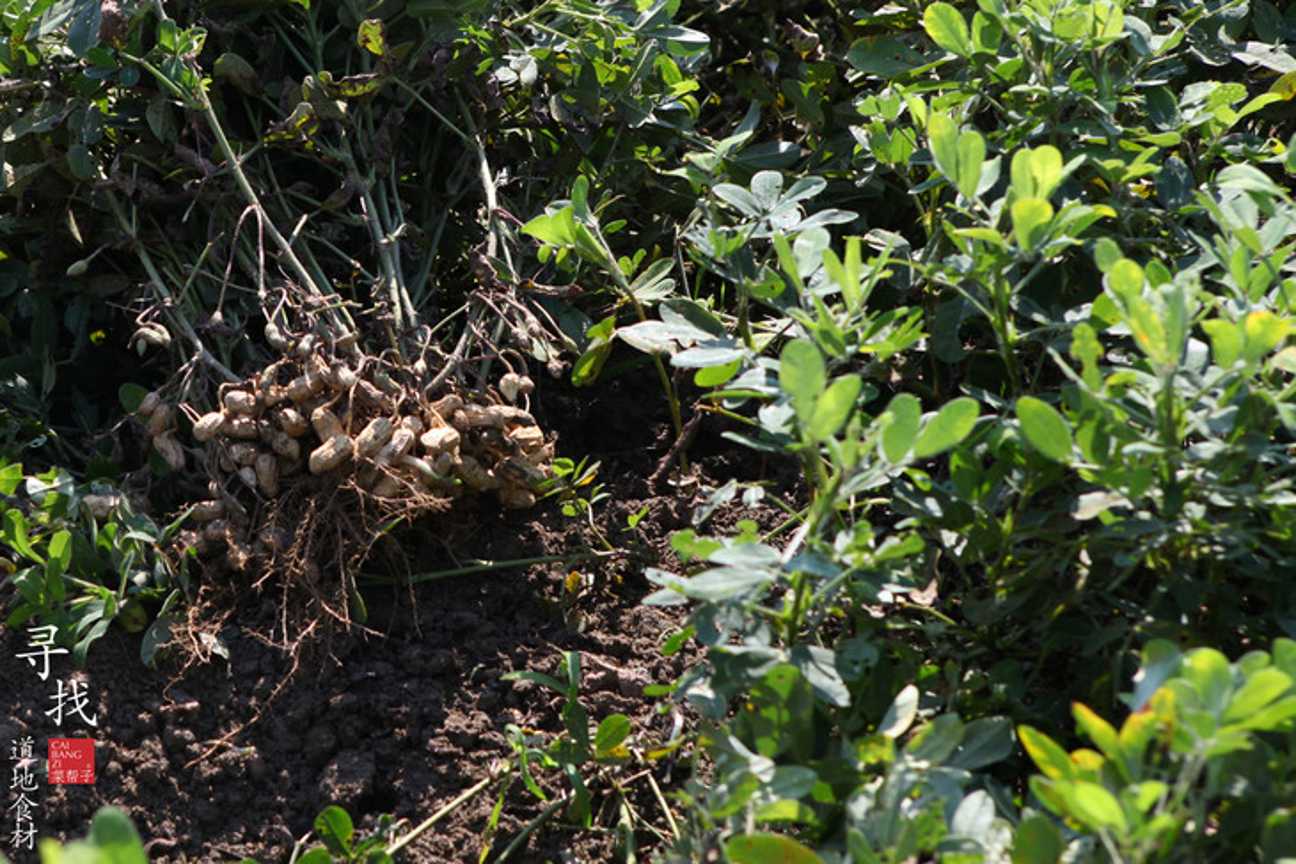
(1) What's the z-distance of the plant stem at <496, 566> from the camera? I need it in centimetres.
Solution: 132.4 centimetres or so.
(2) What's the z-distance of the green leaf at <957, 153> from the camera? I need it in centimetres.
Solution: 111.8 centimetres or so.
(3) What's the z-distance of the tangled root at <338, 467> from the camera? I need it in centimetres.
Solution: 129.8 centimetres or so.
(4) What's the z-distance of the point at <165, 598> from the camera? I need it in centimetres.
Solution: 131.0 centimetres or so.
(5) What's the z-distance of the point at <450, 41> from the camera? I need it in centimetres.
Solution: 140.0 centimetres or so.
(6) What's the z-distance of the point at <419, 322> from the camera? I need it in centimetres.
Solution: 137.2 centimetres or so.
